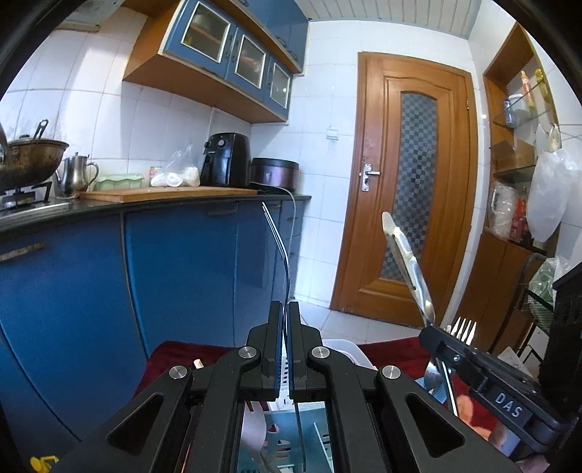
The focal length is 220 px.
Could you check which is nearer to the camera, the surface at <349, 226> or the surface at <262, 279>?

the surface at <262, 279>

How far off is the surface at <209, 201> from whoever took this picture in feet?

2.2 ft

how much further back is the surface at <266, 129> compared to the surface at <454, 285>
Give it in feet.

1.0 ft

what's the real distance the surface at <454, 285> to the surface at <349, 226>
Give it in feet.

2.8 ft

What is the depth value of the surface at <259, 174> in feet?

4.3 ft

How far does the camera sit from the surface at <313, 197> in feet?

5.0 ft

